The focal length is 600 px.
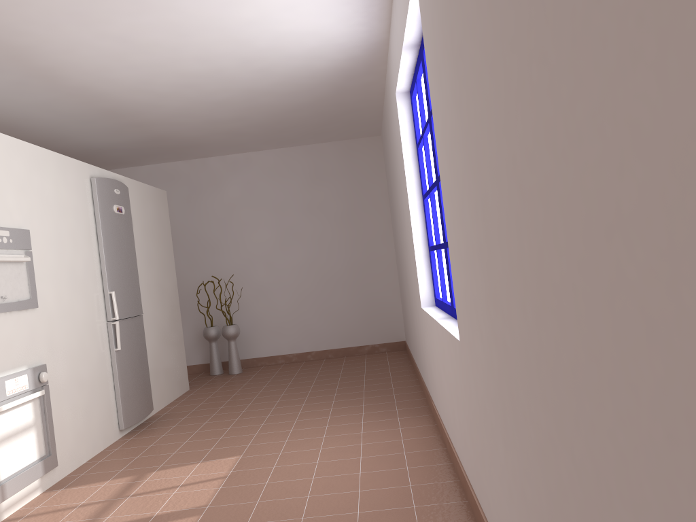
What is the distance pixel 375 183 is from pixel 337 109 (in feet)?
5.10

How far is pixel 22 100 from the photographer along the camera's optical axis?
4336 mm

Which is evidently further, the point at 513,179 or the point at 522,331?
the point at 522,331

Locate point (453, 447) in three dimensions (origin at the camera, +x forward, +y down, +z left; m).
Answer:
(2.95, 0.91, -0.51)

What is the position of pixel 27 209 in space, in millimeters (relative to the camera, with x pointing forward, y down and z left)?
(3508, -303, 1865)

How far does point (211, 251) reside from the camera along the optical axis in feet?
23.2

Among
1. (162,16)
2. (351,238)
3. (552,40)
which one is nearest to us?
(552,40)

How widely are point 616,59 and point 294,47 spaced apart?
3.51 meters

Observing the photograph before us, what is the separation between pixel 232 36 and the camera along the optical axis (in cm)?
363

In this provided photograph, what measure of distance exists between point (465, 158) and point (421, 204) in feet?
7.56

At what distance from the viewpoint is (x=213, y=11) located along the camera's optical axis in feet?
10.7

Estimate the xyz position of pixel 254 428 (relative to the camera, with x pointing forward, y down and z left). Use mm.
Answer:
(4173, 1160, 647)

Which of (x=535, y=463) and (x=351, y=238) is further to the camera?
(x=351, y=238)

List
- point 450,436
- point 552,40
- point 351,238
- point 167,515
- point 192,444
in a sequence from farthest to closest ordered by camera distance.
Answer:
1. point 351,238
2. point 192,444
3. point 450,436
4. point 167,515
5. point 552,40

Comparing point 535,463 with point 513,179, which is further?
point 535,463

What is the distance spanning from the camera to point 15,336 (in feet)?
10.6

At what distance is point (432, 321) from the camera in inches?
130

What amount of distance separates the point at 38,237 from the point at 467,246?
111 inches

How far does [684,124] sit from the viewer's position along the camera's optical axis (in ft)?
1.81

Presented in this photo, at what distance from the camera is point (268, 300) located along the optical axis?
23.1 feet

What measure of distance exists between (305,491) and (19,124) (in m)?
3.87

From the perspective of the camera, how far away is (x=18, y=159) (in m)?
3.48

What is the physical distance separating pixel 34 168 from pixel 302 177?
3688 millimetres
